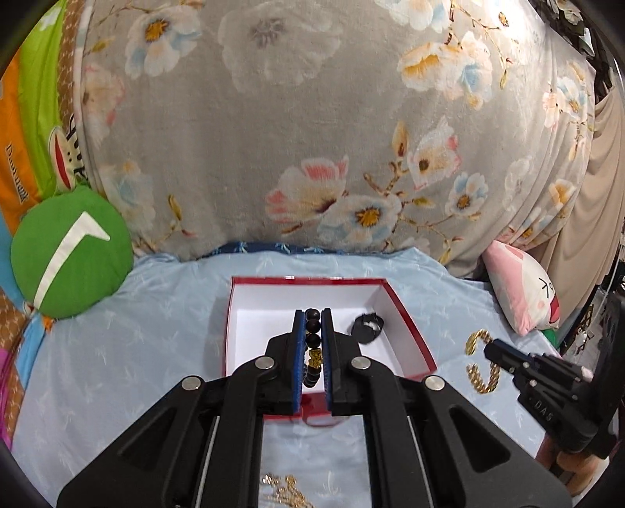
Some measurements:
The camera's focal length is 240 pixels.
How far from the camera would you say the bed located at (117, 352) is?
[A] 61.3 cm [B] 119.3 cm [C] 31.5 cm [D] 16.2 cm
[C]

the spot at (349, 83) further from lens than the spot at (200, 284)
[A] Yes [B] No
[B]

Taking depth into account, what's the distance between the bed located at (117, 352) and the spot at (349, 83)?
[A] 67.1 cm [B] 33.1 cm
[A]

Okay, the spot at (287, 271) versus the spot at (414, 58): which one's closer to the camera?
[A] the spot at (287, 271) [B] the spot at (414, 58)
[B]

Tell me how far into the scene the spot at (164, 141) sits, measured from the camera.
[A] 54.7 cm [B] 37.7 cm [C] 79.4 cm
[B]

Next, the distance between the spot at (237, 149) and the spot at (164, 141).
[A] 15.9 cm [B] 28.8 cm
[A]

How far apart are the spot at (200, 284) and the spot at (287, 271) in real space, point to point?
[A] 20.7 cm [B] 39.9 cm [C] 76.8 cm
[A]

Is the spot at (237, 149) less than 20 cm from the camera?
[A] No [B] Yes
[A]

